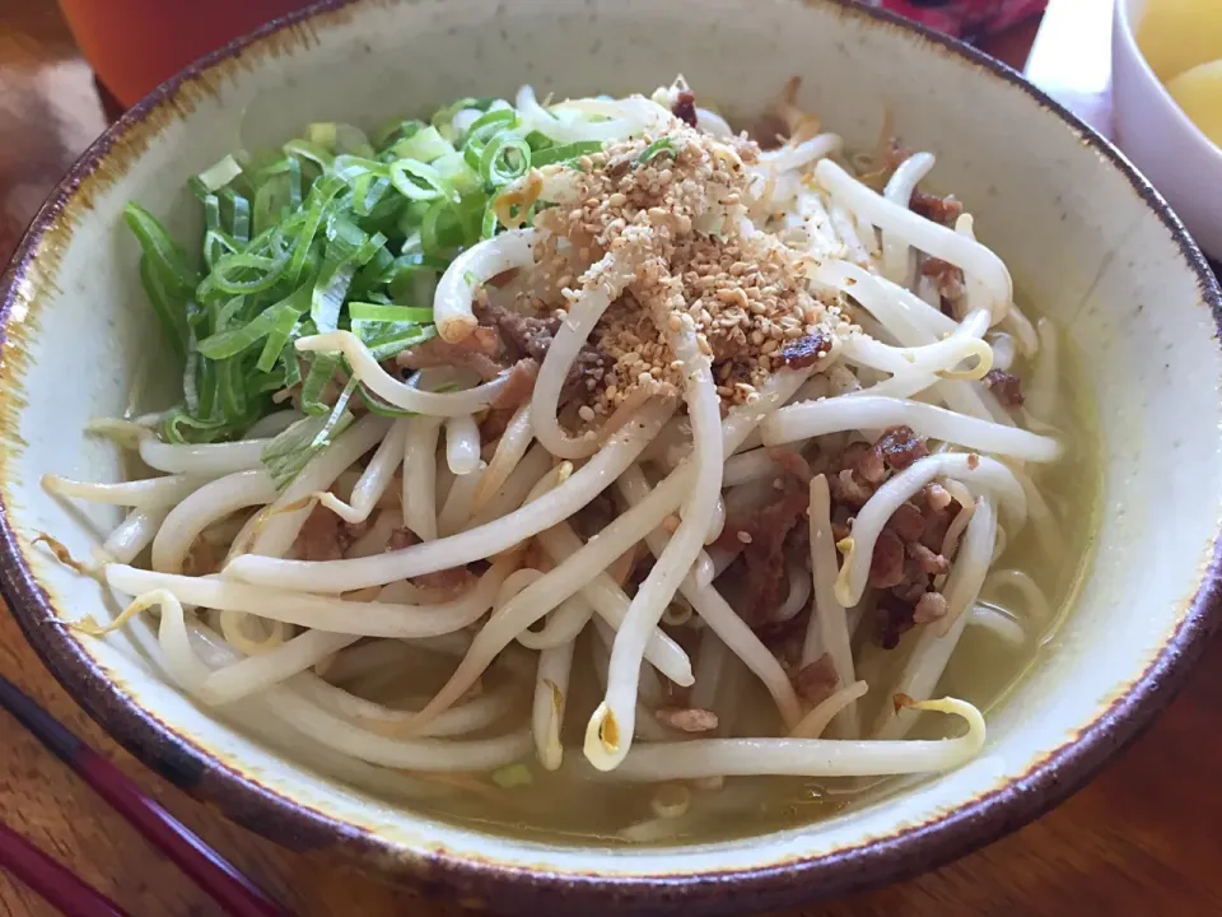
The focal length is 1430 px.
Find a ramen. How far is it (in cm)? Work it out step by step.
Pixel: (595, 462)
Endpoints: (45, 478), (1083, 516)
Size in the image = sqrt((1083 - 45)**2 + (516 - 478)**2) = 1039 px
Real size ~ 15.0 cm
Depth = focal length * real size / size in the image = 1430 * 15.0 / 1039 = 20.6 cm
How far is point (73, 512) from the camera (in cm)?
20.1
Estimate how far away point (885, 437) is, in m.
0.209
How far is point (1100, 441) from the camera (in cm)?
23.0
